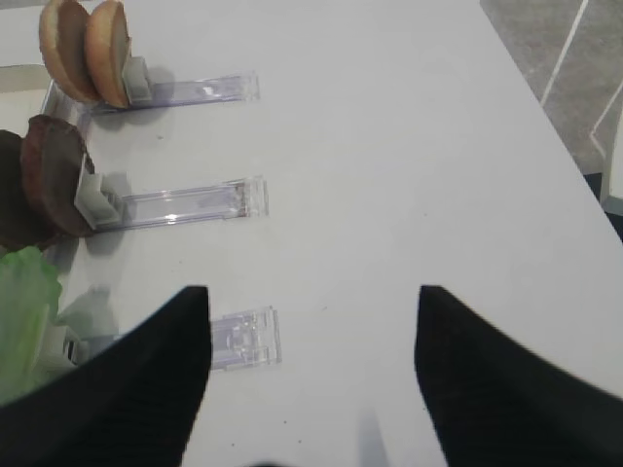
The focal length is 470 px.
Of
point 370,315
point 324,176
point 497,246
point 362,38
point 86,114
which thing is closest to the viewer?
point 370,315

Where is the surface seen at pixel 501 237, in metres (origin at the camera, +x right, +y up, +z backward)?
(0.144, -0.015, -0.368)

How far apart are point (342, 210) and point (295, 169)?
0.061 m

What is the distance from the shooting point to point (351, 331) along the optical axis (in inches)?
12.94

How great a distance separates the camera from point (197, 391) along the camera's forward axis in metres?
0.110

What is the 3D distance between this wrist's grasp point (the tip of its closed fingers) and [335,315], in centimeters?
21.8

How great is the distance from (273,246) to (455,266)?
5.48 inches

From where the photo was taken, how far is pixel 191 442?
0.950 feet

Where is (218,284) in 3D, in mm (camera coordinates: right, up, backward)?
(-71, -49, -354)

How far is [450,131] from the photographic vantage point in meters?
0.438

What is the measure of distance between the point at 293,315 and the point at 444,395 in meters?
0.242

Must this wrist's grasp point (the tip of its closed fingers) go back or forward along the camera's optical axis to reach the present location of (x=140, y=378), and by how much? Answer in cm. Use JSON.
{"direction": "back", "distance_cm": 4.5}

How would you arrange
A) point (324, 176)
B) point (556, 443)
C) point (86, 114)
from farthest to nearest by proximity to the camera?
1. point (86, 114)
2. point (324, 176)
3. point (556, 443)

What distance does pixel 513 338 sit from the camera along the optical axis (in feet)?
1.053

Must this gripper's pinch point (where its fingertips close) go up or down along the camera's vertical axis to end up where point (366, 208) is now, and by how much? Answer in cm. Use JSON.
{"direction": "up", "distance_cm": 3.3}

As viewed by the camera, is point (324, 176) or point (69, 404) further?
point (324, 176)

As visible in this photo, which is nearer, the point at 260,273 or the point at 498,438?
the point at 498,438

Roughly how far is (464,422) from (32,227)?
338 mm

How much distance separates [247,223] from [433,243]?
0.488 ft

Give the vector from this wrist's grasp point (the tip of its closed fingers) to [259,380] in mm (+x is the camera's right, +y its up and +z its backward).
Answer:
(-35, -81, -188)

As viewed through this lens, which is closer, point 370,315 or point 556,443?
point 556,443

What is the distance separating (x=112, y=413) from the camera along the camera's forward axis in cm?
6.7

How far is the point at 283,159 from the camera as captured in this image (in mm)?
427

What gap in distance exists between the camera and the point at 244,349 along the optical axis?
323 mm

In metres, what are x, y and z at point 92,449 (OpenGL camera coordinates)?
(-0.028, -0.029, -0.060)

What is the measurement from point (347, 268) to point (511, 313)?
0.389ft

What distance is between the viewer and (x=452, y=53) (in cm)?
50.7
